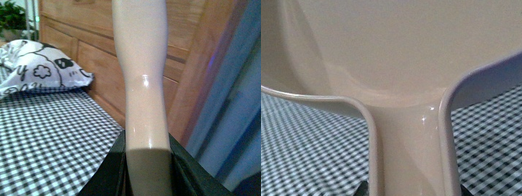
the spot at (485, 165) distance from viewpoint	55.8 cm
camera-to-spot at (451, 21) distance	17.7 cm
the spot at (496, 43) camera distance	16.6 cm
distance the spot at (374, 26) to the pink dustpan seen at (430, 26)	3.7 cm
the spot at (485, 165)–the spot at (451, 21) distance	44.5 cm
the pink dustpan seen at (430, 26) range from camera	18.0 cm
est. distance the spot at (496, 43) to the spot at (458, 124)	57.5 cm
